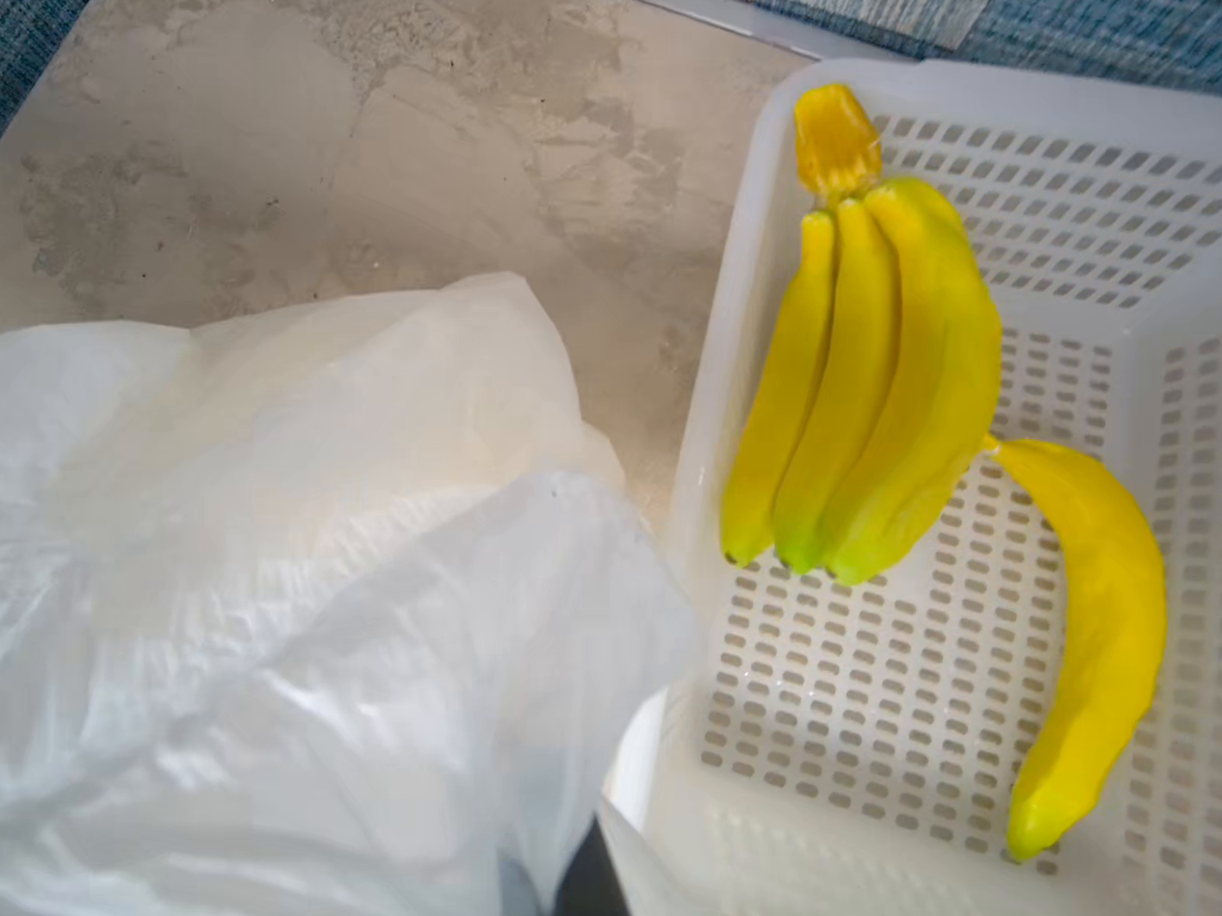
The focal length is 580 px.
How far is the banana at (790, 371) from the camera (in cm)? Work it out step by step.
True size ≈ 15.5 cm
Edge pixels: (735, 563), (833, 223)
Size in pixels = √((833 − 735)² + (563 − 223)²) = 354 px
Depth = focal length × true size ÷ size in pixels = 580 × 15.5 ÷ 354 = 25.4 cm
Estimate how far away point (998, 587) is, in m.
0.31
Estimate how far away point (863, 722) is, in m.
0.30
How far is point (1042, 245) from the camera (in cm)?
30.1
